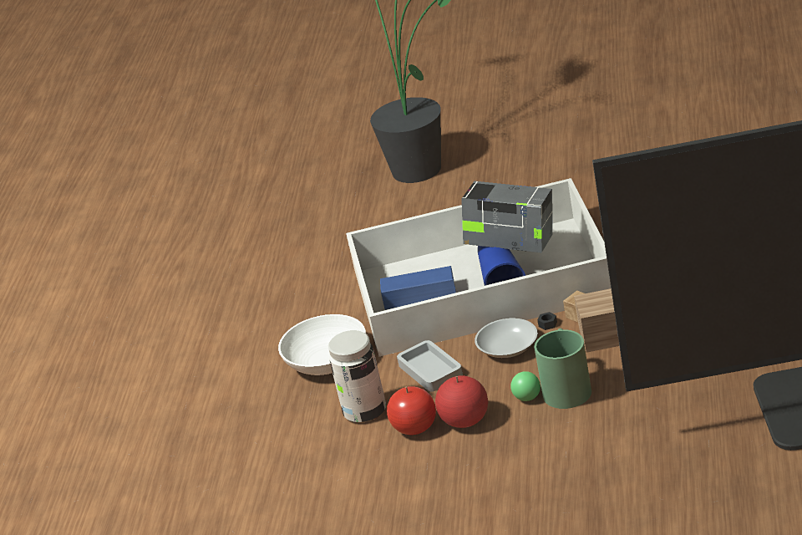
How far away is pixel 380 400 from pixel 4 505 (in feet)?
1.865

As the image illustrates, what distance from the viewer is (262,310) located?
119.16 inches

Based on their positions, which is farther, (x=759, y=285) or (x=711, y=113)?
(x=711, y=113)

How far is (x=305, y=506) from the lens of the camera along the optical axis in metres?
2.581

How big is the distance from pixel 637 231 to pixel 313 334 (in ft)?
2.276

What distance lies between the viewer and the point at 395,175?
3.298 meters

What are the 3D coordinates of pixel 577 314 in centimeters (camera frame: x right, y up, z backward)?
(26.5, -7.1, -278.9)

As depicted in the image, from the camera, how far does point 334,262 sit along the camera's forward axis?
122.46 inches

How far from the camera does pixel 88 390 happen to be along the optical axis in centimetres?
292.2

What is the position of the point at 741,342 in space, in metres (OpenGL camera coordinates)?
(0.456, -0.100, -2.492)

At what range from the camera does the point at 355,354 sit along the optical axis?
2.654 m

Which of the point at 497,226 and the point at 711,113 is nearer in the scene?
the point at 497,226

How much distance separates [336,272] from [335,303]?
93mm

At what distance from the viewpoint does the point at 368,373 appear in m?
2.677

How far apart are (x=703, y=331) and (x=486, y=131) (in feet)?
3.312

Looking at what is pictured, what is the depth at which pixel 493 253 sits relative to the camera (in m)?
2.922

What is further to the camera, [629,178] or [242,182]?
[242,182]
